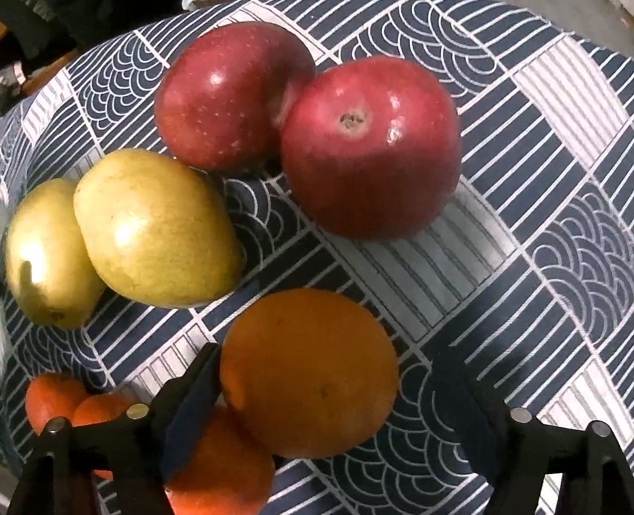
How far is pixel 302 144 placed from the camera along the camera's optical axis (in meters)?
0.101

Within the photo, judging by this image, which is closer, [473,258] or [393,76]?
[393,76]

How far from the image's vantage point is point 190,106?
0.317 ft

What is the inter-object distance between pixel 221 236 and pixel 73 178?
149mm

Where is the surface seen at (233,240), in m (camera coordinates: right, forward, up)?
(-0.035, 0.128, 0.007)

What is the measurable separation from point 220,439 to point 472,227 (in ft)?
0.460

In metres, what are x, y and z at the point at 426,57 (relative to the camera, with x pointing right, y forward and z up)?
(0.060, 0.142, 0.113)

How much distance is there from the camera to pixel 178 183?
0.354 ft

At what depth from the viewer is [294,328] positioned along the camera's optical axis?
96mm

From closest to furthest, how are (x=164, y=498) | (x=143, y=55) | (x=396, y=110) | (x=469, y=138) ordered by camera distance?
(x=164, y=498), (x=396, y=110), (x=469, y=138), (x=143, y=55)

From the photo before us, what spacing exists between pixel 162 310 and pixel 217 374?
2.72 inches

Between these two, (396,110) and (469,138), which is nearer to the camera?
(396,110)

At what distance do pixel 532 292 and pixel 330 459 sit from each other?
0.125 meters

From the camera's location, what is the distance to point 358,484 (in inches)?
4.64

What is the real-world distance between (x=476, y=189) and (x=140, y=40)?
0.842 ft

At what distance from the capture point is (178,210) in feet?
0.349

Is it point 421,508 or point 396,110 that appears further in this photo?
point 421,508

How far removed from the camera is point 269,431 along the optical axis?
0.091 meters

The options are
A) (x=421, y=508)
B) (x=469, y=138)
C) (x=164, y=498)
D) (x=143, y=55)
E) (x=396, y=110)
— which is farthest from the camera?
(x=143, y=55)

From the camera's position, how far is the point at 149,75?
17.0 cm

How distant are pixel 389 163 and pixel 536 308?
0.104 m

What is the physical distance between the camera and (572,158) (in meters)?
0.127

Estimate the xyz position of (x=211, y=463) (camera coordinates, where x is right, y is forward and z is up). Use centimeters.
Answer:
(-3.7, 8.5, -7.0)
